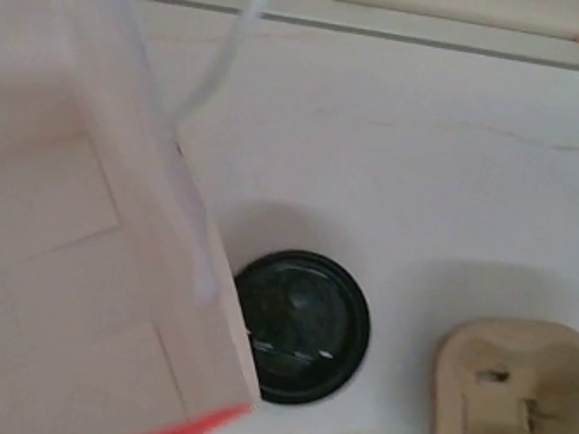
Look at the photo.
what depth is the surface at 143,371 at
Seen from the camera, the surface at 143,371 lies at a depth of 40.2 centimeters.
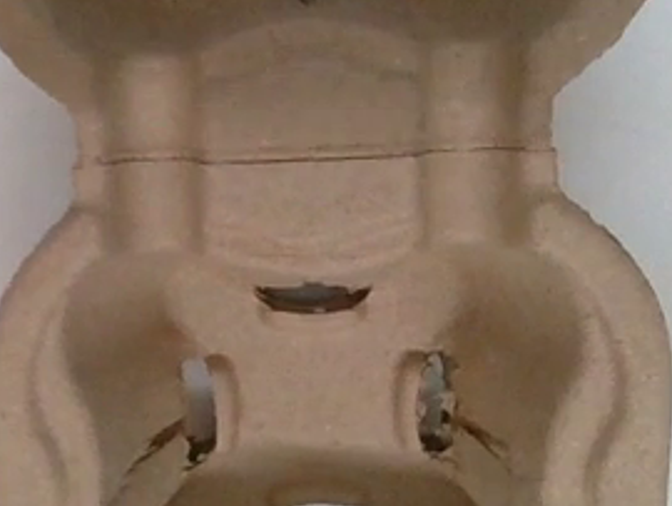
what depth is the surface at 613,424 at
Seen from the camera, the surface at 613,424 lies at a depth of 16.0 centimeters.
